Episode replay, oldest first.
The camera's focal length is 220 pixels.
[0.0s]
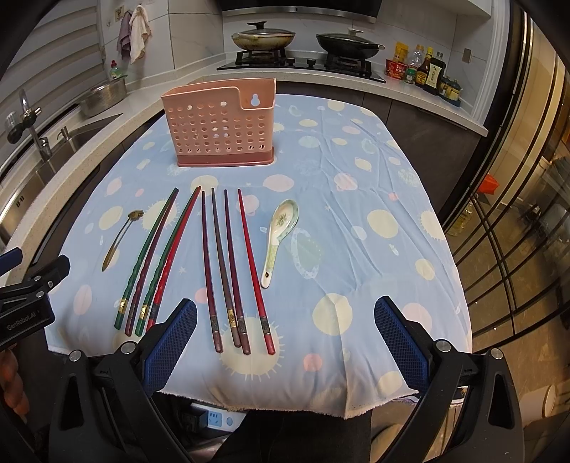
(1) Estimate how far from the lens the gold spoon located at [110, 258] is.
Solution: ~24.7cm.
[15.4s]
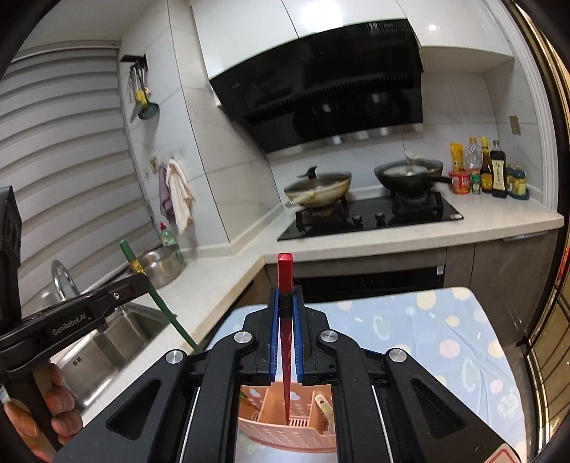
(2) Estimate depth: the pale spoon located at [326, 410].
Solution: ~22.6cm.
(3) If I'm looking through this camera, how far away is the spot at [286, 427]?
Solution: ~17.3cm.
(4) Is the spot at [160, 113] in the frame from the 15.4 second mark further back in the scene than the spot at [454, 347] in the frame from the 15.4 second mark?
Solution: Yes.
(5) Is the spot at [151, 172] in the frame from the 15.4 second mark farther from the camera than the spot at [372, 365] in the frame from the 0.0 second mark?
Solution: Yes.
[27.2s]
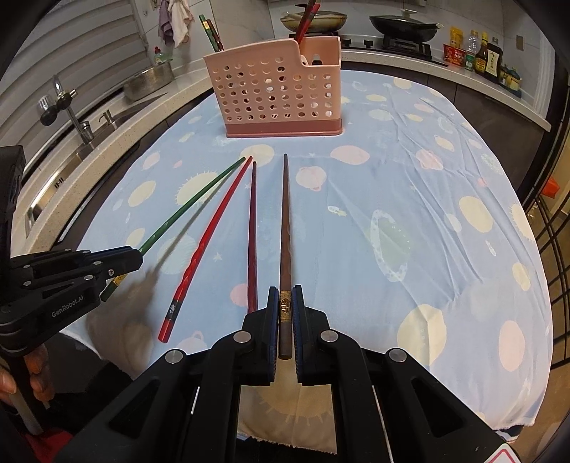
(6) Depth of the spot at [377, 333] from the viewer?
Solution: ~13.6cm.
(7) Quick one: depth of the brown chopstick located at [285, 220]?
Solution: ~20.1cm.
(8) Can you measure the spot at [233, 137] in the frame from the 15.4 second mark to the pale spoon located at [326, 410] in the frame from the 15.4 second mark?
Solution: ~108.3cm.
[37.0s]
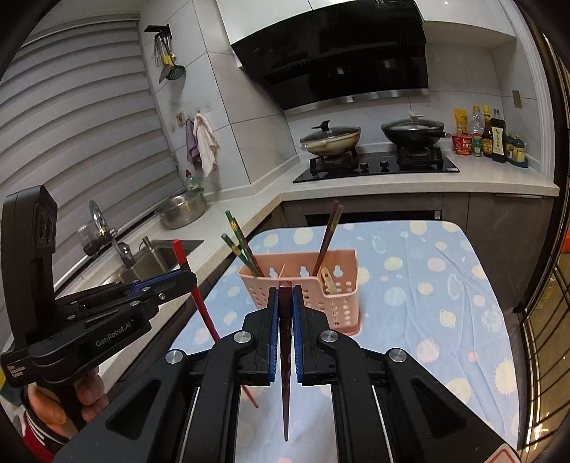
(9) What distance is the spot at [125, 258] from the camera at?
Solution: ~75.0cm.
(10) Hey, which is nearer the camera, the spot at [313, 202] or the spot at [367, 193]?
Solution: The spot at [367, 193].
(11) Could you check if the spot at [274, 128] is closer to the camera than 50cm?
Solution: No.
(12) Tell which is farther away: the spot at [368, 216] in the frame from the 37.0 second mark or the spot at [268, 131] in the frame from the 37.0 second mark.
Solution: The spot at [268, 131] in the frame from the 37.0 second mark.
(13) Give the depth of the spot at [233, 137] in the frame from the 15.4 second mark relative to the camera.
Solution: ~97.2cm.
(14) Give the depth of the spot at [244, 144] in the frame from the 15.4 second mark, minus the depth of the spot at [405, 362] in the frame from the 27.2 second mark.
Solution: 100.1cm.
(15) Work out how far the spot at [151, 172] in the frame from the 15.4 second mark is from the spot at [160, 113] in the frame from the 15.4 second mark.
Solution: ~30.0cm.
